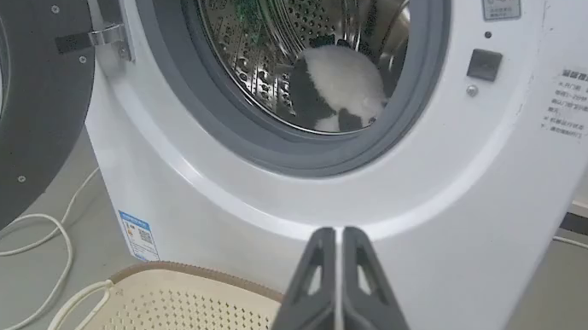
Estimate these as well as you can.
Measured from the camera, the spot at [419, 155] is 15.4 in away.
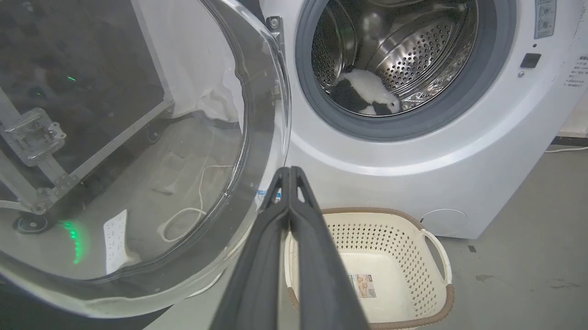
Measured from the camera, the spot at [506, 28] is 12.2 in away.
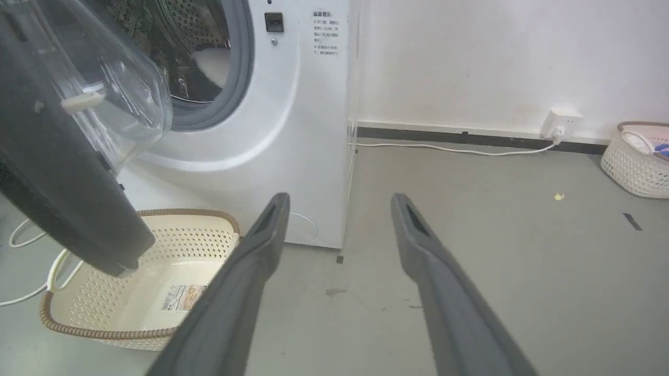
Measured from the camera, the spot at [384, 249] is 24.9 in away.
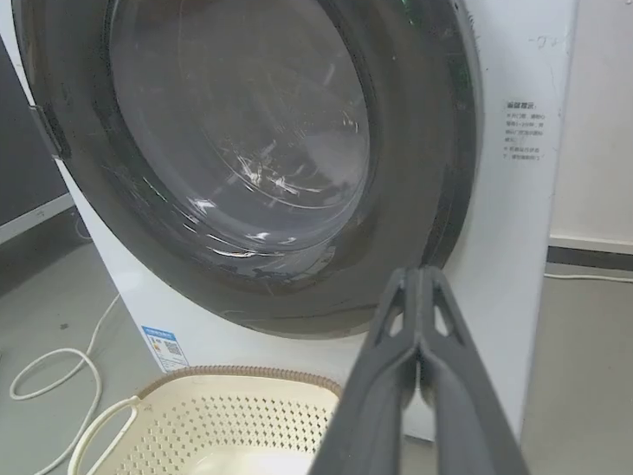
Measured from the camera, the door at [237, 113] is 19.3 in away.
